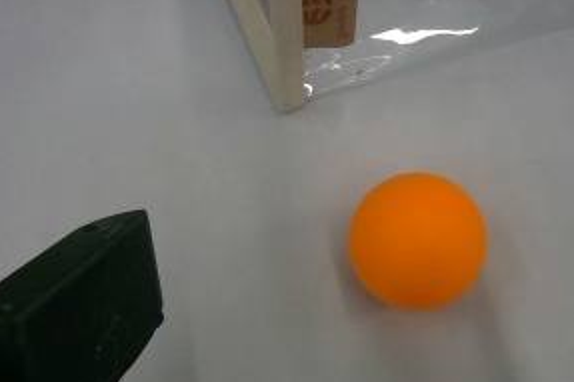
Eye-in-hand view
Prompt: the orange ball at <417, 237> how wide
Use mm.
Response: Approximately 38 millimetres

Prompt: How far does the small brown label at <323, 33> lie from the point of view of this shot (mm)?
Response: Approximately 141 millimetres

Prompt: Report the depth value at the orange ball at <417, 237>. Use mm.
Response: Approximately 116 millimetres

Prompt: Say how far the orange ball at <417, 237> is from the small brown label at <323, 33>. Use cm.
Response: Approximately 7.5 centimetres

